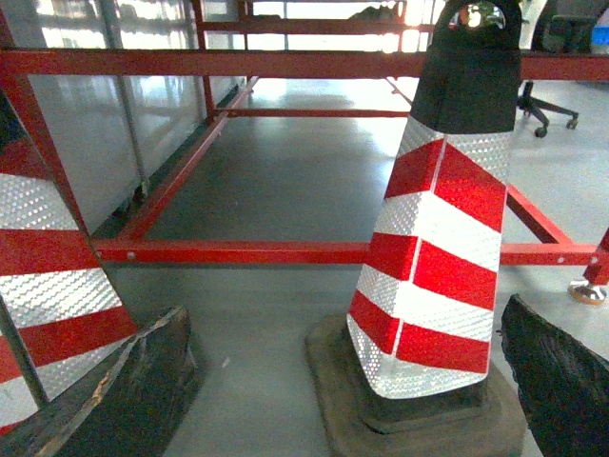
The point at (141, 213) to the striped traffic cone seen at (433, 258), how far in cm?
83.7

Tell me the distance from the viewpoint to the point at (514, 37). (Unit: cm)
43.6

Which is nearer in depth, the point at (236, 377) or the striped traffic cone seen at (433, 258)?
striped traffic cone seen at (433, 258)

